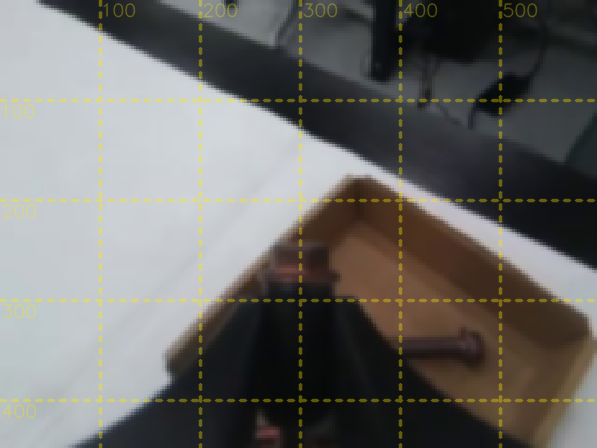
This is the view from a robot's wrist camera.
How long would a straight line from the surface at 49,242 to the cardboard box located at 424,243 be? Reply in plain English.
Roughly 25.3 cm.
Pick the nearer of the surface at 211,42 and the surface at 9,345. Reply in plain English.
That would be the surface at 9,345.
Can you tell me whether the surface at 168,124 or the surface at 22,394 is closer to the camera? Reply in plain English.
The surface at 22,394.
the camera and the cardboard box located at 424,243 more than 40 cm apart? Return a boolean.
false
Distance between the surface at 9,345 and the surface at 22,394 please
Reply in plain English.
I get 3.4 cm.
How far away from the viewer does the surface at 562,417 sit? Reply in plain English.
It's about 23.4 cm away.
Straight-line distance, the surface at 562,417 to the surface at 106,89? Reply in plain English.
Around 40.8 cm.
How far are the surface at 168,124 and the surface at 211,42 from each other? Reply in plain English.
Around 10.7 cm, point to point.
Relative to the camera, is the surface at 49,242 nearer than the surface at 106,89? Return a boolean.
true
